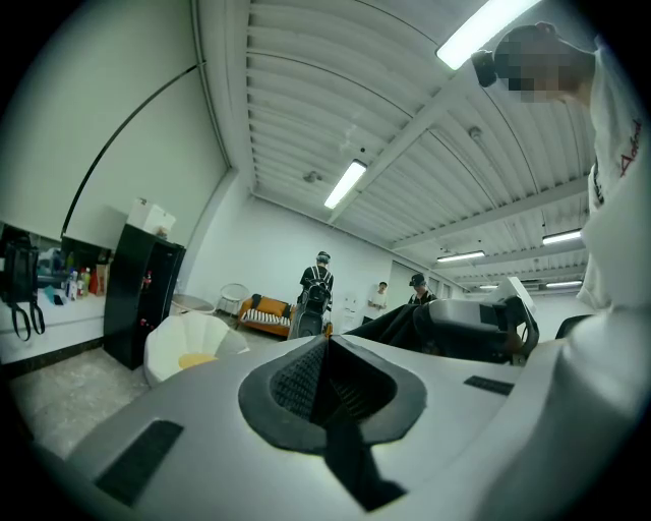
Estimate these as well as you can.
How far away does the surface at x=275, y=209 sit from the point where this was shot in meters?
3.43 m
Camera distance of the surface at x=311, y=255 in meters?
3.53 m
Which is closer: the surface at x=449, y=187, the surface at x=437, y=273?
the surface at x=449, y=187
